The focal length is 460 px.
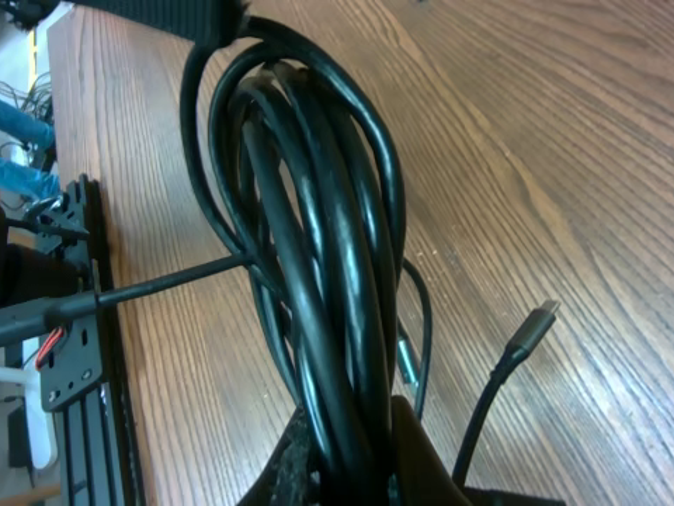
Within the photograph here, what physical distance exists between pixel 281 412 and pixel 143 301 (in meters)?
0.186

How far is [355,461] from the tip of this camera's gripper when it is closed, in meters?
0.023

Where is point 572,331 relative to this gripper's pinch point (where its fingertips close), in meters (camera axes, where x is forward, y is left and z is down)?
(0.166, -0.133, 0.012)

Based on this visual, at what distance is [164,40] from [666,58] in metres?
0.549

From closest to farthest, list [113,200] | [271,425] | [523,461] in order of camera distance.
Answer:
[523,461], [271,425], [113,200]

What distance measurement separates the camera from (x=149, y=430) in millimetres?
376

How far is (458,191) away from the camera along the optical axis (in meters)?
0.326

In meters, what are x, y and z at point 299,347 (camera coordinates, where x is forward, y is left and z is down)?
(0.077, 0.006, 0.016)

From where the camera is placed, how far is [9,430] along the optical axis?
5.875ft

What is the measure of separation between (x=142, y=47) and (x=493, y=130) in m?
0.494

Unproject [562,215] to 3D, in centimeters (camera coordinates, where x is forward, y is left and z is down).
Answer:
(28.6, -14.7, -2.4)

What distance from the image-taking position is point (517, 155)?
315 millimetres

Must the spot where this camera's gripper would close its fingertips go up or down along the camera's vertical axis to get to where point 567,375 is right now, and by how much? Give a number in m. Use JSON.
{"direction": "down", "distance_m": 0.037}

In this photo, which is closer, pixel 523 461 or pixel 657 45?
pixel 523 461

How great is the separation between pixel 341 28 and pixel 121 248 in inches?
12.27

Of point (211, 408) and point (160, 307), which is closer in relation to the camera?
point (211, 408)

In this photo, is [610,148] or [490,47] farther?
[490,47]

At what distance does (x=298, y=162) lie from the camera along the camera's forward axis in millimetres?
86

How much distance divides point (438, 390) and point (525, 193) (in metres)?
0.144

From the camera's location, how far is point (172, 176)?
1.580ft

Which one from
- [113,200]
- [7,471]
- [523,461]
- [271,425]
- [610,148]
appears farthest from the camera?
[7,471]

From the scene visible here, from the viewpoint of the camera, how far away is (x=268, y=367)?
346 millimetres

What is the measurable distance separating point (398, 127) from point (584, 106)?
0.140 m

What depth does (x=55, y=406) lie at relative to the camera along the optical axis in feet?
1.325

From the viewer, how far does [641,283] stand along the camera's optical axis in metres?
0.252

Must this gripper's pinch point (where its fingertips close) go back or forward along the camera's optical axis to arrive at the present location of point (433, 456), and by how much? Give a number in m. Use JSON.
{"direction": "back", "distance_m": 0.028}

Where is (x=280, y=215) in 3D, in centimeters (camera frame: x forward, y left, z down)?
(8.3, 1.0, -0.7)
